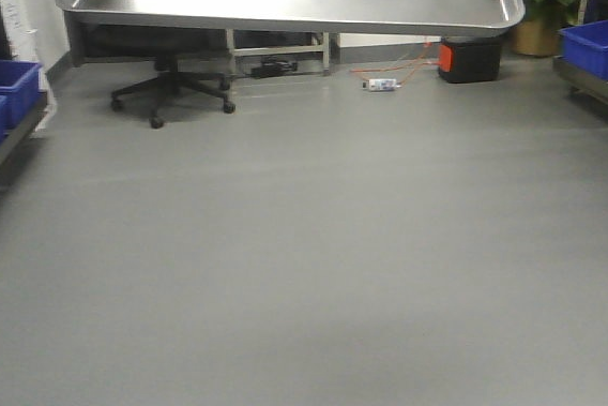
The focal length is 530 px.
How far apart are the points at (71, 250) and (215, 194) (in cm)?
51.9
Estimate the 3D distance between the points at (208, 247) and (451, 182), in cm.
92.1
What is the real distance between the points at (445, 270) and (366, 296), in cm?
25.7
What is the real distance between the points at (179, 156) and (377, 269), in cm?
105.9
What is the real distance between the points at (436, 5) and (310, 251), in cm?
140.0
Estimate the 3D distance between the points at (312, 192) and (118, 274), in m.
0.74
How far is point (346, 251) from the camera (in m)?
1.60
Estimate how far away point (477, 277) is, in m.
1.46
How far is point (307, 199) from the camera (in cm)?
189.4
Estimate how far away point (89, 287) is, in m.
1.50
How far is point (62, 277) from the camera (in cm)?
151.7
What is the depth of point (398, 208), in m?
1.82
